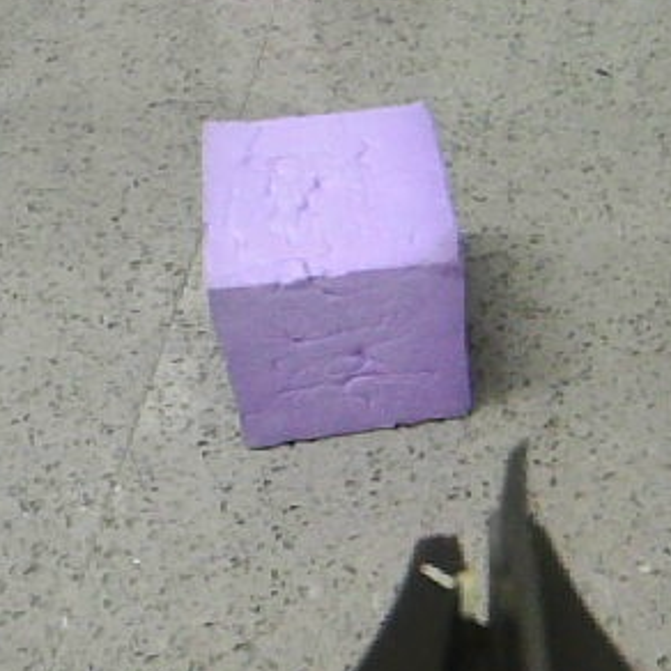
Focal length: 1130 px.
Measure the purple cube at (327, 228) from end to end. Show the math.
Physical size ≈ 8.1 cm
Edge pixels: (312, 117), (356, 431)
Size in the image = √((356 − 312)² + (431 − 117)²) = 317 px
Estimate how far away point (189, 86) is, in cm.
40.0
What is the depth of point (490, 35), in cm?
41.6
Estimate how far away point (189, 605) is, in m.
0.263
